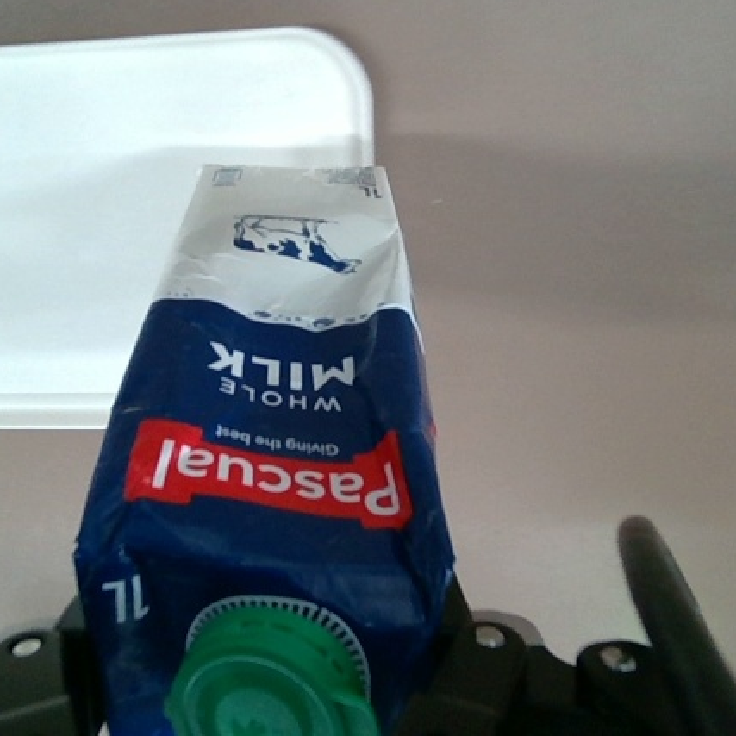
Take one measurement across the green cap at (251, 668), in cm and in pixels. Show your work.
Physical size ≈ 3.0 cm
Edges: (180, 668), (359, 668)
Size in pixels = 359 − 180 = 179 px
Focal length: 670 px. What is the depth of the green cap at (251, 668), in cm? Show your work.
Distance = focal length × physical size / size in pixels = 670 × 3.0 / 179 = 11.2 cm
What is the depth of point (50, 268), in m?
0.354
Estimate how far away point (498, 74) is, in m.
0.293
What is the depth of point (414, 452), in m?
0.140
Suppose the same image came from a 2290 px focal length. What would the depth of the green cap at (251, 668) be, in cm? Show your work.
Distance = focal length × physical size / size in pixels = 2290 × 3.0 / 179 = 38.4 cm
